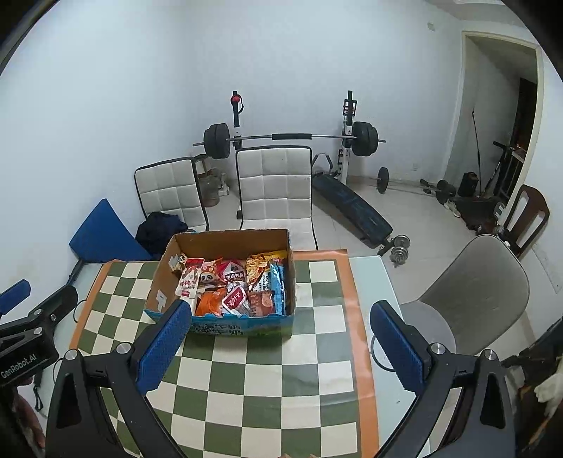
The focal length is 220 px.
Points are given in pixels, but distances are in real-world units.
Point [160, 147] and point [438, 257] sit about 2.44 metres from each other.
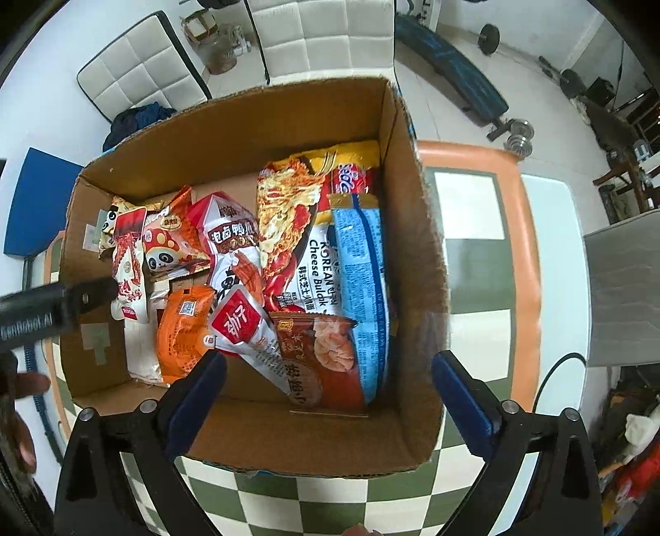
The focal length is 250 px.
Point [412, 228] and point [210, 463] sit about 0.20 metres from each other.
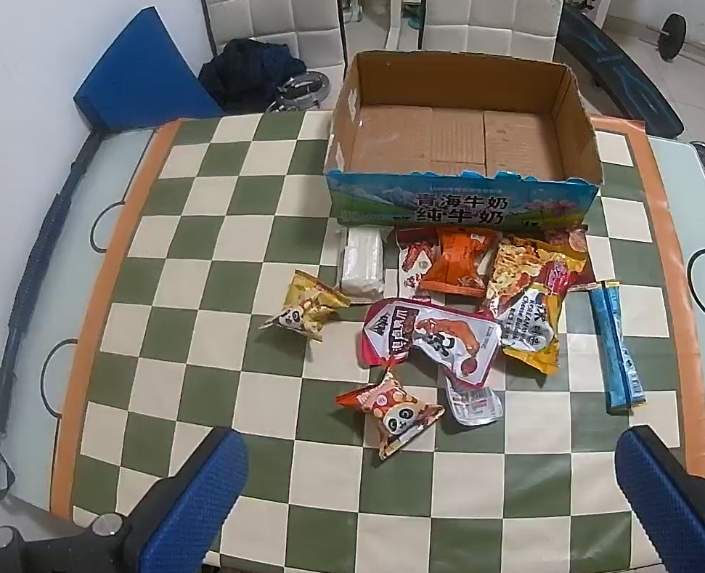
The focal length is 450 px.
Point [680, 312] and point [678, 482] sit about 0.57 metres from each other.
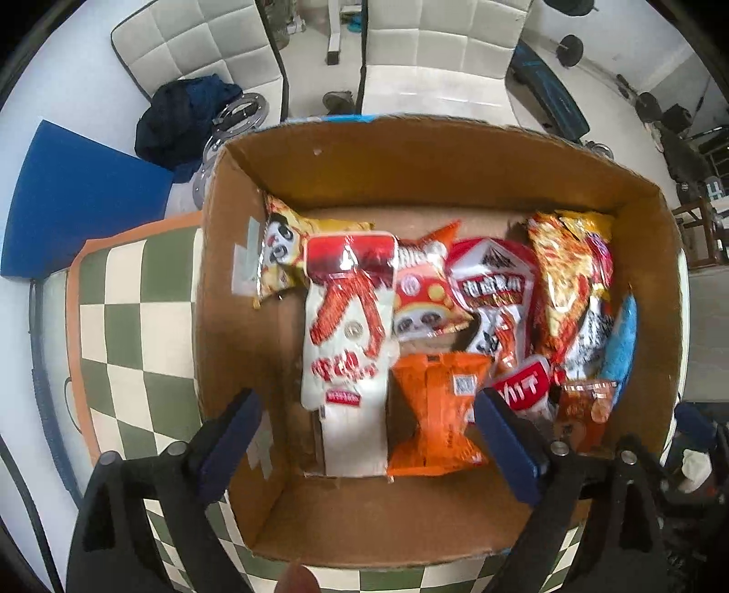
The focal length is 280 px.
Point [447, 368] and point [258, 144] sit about 0.19 metres from each other.
